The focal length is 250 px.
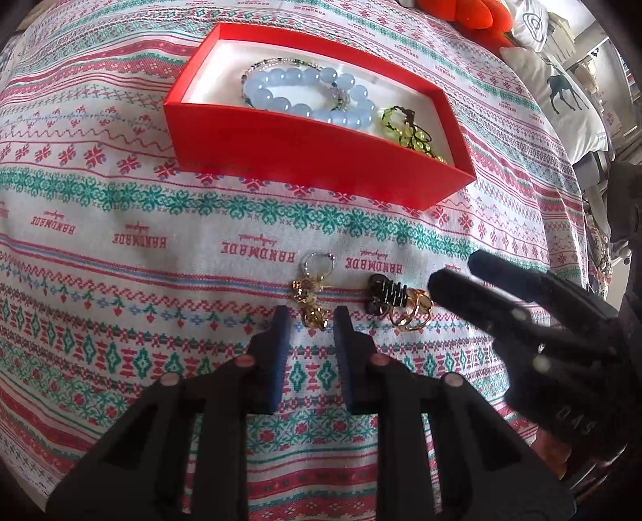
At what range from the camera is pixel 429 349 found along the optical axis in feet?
0.471

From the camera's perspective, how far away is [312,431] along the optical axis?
109 mm

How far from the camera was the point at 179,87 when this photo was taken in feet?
0.280

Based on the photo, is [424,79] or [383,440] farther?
[424,79]

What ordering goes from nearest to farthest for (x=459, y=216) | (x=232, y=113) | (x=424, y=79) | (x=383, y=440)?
(x=383, y=440) → (x=232, y=113) → (x=424, y=79) → (x=459, y=216)

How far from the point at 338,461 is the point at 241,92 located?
21.4 cm

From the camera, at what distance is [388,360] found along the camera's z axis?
0.077 metres

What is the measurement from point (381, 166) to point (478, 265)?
89 millimetres

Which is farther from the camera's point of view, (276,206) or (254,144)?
(276,206)

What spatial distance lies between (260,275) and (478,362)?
0.186 metres

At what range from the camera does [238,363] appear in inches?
2.93

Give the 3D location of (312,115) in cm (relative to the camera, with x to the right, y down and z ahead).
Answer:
(0.1, -6.8, 10.9)

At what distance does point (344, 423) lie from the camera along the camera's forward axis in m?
0.112

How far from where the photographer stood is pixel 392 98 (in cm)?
14.7

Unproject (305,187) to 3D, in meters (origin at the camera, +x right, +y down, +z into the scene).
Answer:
(-0.003, -0.040, 0.149)

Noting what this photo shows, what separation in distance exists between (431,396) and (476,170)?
0.792 feet

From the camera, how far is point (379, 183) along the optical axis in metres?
0.142

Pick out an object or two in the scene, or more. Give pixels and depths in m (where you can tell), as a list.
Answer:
- dark teal deer (557, 84)
- gold keychain charm (311, 296): 0.135 m
- red box (304, 160): 0.123 m
